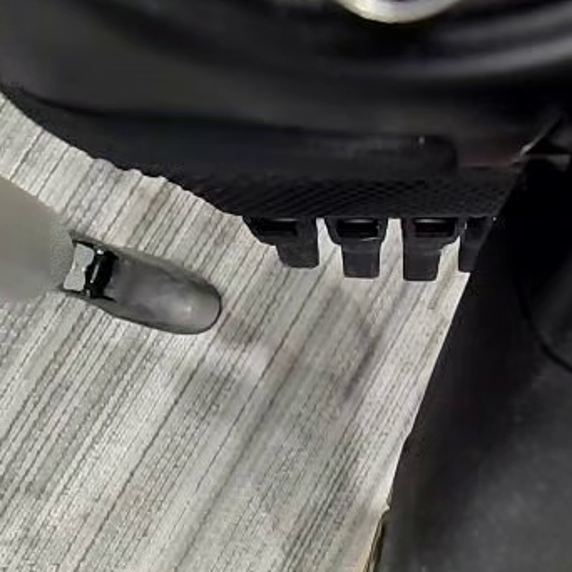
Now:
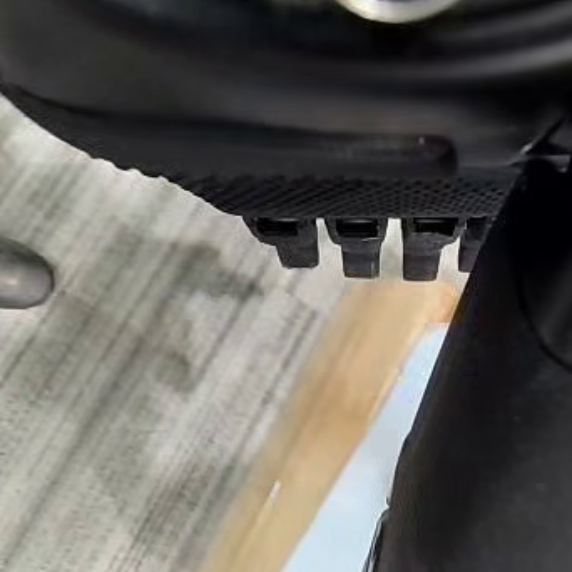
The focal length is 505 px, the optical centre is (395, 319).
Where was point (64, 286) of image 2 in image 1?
[230, 309]
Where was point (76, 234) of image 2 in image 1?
[240, 260]
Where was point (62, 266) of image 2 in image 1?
[229, 291]
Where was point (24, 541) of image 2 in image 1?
[192, 549]
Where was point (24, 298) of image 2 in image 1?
[196, 324]
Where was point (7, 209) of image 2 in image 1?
[183, 239]
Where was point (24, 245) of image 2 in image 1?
[197, 273]
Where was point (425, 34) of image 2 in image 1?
on the gripper
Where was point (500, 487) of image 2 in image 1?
on the gripper
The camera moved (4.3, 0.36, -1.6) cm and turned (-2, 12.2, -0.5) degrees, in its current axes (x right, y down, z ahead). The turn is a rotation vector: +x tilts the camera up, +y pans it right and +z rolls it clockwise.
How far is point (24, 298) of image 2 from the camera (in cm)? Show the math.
In image 1: (196, 324)
Lens distortion: small
With the camera's turn undone = (196, 324) rotated by (2, -12.2, 0.5) degrees = (58, 303)
Shift in x = 58 - 24 = 34 px
Pixels from centre = 58 - 395 = -337 px
Depth = (focal length * move right - pixels from centre * move ahead) / shift = (505 * 4.3 - (-337) * (-1.6)) / 34 = (2171.5 - 539.2) / 34 = 1632.3 / 34 = 48.0 cm
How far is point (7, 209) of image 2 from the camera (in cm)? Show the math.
In image 1: (183, 239)
Lens distortion: small
With the camera's turn undone = (183, 239) rotated by (2, -12.2, 0.5) degrees = (41, 207)
Shift in x = 41 - 7 = 34 px
Pixels from centre = 41 - 395 = -354 px
Depth = (focal length * move right - pixels from centre * move ahead) / shift = (505 * 4.3 - (-354) * (-1.6)) / 34 = (2171.5 - 566.4) / 34 = 1605.1 / 34 = 47.2 cm
